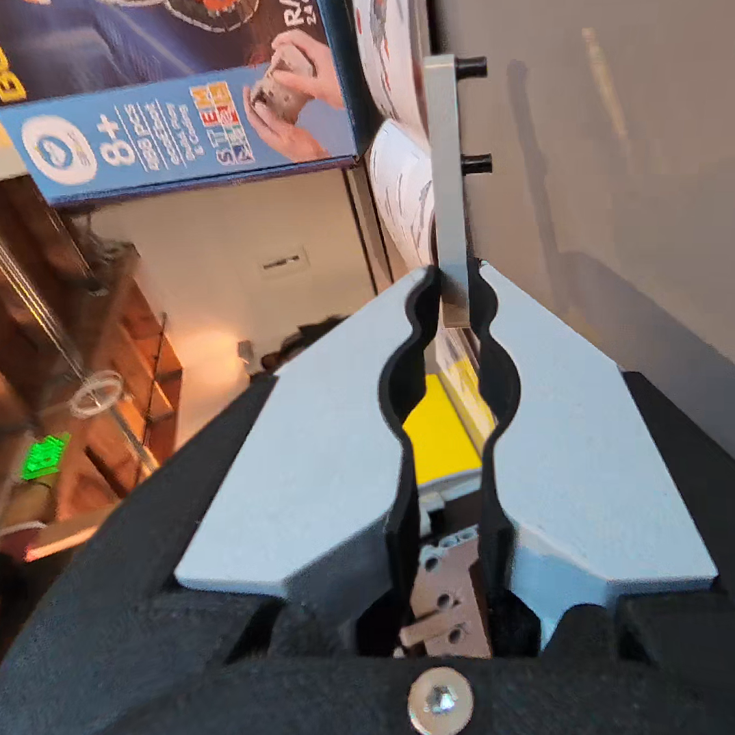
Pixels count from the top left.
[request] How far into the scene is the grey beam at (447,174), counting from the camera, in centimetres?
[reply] approximately 13.1 cm
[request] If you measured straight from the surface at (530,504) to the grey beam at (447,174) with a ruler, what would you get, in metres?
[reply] approximately 0.089 m
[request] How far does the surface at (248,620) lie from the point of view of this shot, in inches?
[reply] approximately 2.6 in
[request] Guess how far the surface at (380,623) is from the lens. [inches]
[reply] approximately 6.7 in
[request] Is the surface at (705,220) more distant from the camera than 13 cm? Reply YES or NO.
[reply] NO
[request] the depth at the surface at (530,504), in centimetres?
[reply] approximately 7.2 cm
